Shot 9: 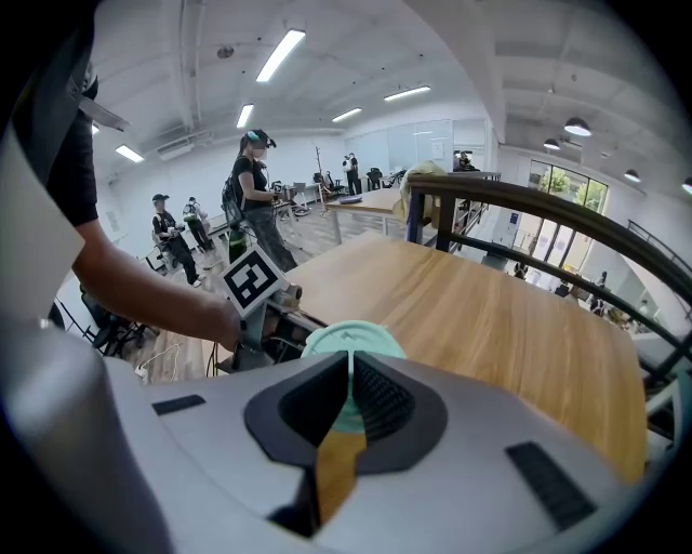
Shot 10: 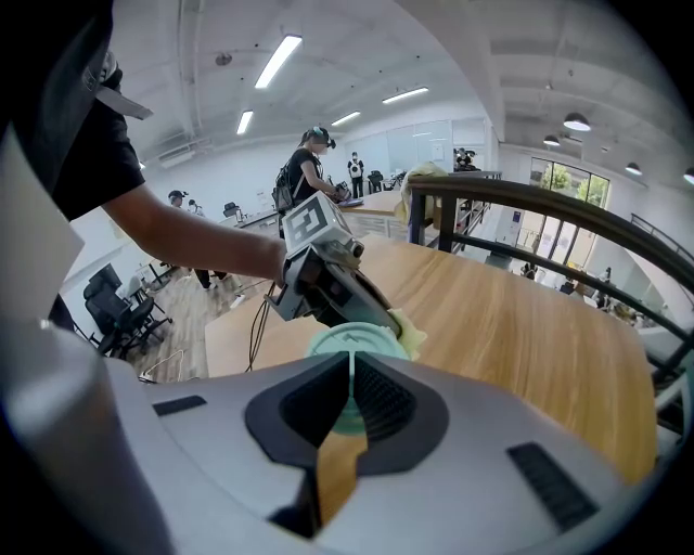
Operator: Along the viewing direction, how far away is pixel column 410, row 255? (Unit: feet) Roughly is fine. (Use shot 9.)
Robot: 2 ft.
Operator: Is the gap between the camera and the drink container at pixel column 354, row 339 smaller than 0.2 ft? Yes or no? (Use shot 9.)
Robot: No.
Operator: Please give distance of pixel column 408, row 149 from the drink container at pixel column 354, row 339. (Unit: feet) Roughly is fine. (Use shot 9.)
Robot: 18 ft.
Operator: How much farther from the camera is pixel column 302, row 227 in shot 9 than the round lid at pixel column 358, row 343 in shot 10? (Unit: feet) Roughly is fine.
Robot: 12 ft.
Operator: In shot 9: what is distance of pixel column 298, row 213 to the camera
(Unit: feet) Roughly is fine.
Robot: 16 ft.
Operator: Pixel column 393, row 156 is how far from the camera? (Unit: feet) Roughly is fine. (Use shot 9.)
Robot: 14 ft.
